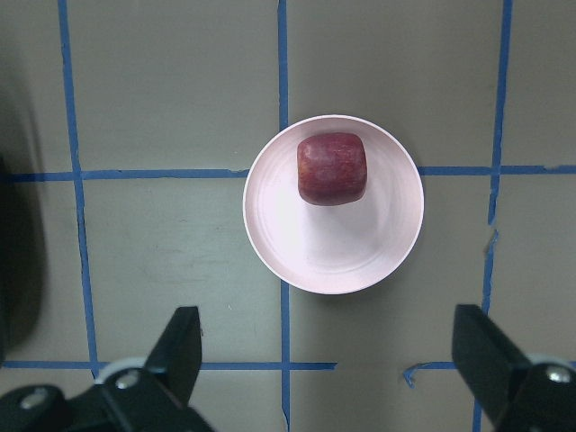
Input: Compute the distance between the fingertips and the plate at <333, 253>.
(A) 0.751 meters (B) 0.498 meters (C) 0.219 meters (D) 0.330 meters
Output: D
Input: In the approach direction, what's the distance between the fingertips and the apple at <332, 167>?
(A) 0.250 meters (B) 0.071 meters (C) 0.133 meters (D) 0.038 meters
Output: A
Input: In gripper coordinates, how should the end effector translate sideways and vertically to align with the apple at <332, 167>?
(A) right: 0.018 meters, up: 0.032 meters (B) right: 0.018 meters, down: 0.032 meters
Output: A
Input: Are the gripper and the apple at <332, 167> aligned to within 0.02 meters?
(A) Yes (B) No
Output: B
